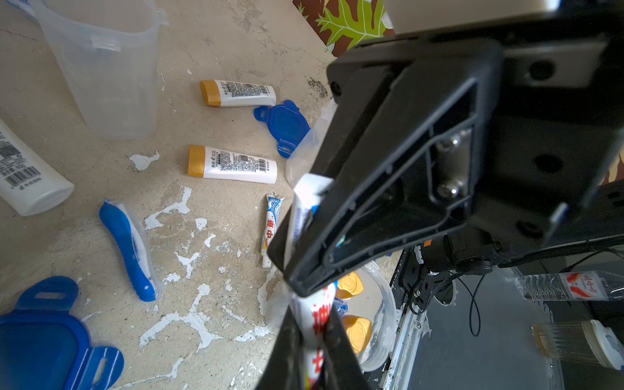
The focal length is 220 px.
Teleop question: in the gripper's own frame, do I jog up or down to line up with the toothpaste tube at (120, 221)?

down

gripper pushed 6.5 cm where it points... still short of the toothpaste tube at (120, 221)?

yes

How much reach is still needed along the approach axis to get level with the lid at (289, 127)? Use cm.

35.0 cm

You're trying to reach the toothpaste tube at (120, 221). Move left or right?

left

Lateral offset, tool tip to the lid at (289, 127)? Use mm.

left: 38 mm

